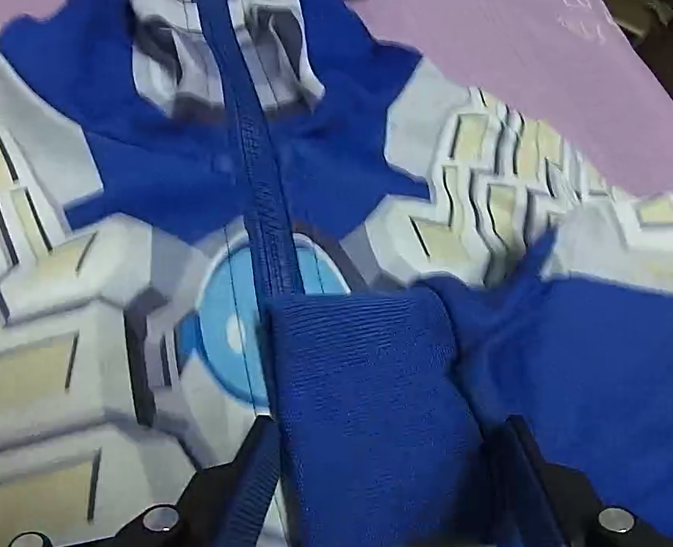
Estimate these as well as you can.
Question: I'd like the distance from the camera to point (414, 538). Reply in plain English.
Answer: It's 11.1 centimetres away.

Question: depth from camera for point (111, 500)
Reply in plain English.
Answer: 10.0 centimetres or so.

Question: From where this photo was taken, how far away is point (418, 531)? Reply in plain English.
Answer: Maybe 11.1 centimetres.

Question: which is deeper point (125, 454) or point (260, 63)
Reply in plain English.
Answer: The more distant is point (260, 63).

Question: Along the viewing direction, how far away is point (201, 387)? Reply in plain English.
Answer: The camera is 12.1 centimetres from point (201, 387).

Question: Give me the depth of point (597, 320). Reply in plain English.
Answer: About 13.9 centimetres from the camera.

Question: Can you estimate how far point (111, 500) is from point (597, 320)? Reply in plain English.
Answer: roughly 15.2 centimetres

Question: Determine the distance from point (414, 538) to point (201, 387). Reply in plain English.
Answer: Straight line: 6.9 centimetres.

